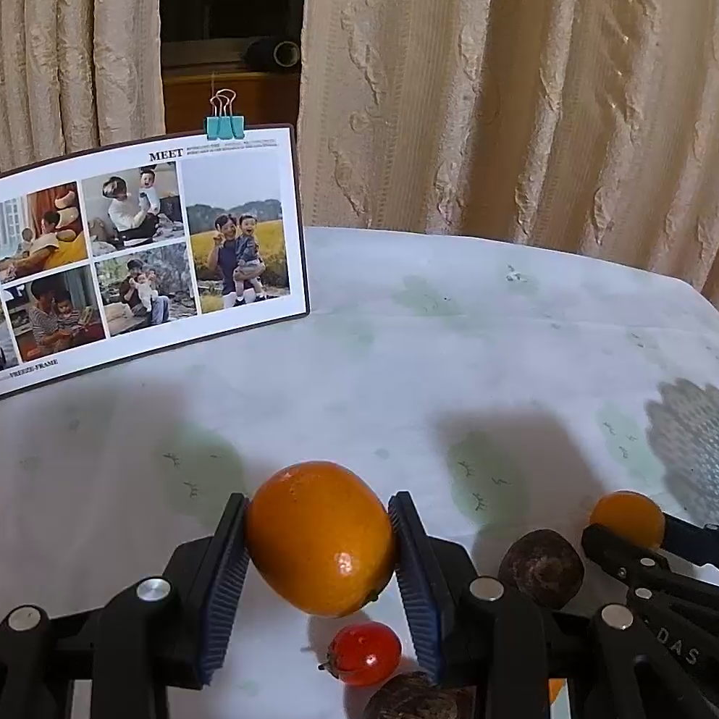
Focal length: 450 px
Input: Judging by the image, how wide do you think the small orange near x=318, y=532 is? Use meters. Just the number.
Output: 0.034
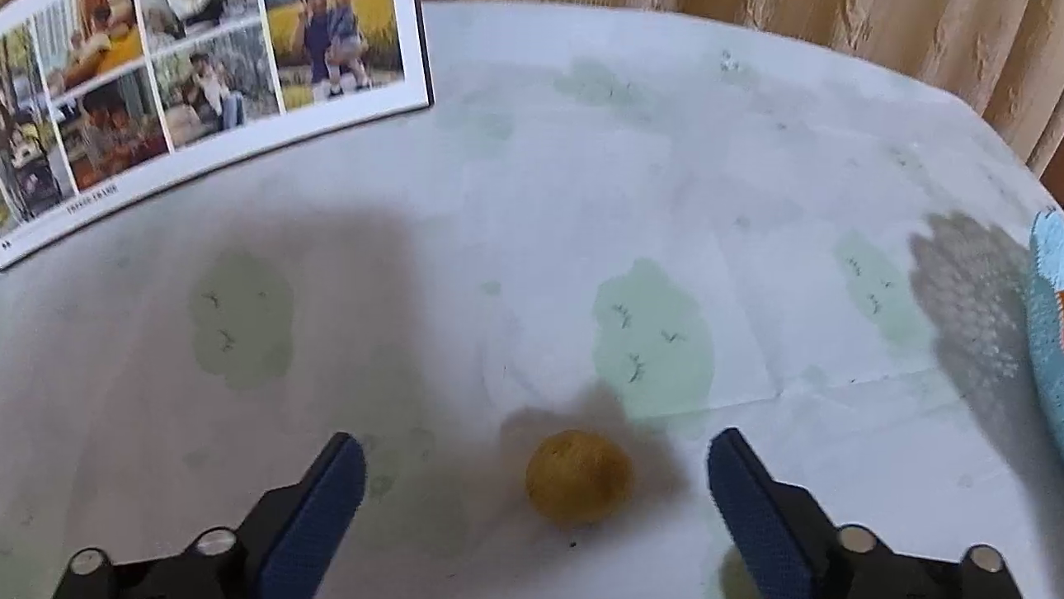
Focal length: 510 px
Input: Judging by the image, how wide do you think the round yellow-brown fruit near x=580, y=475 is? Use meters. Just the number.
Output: 0.028
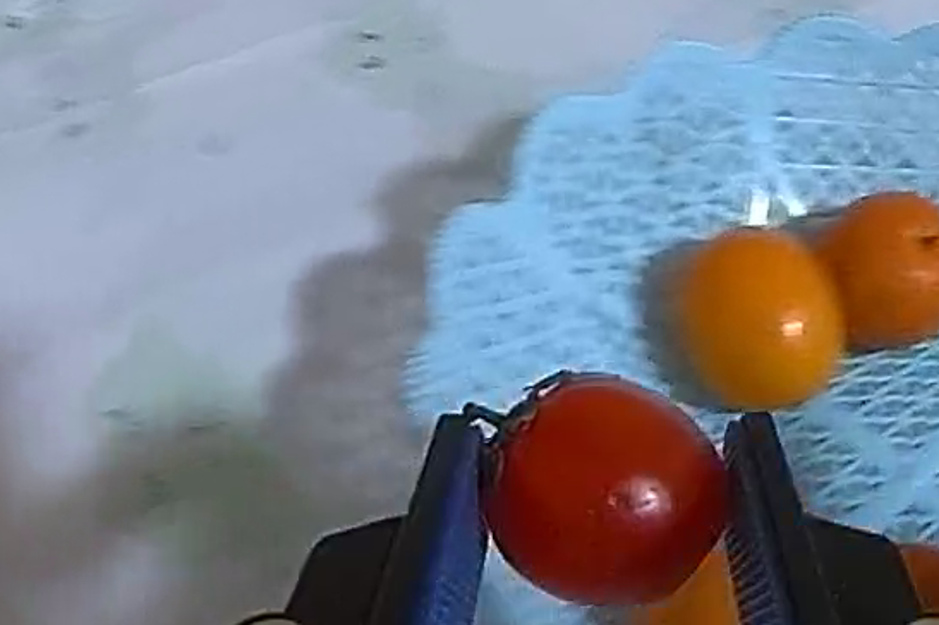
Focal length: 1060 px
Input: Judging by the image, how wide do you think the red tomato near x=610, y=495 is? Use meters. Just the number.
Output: 0.026
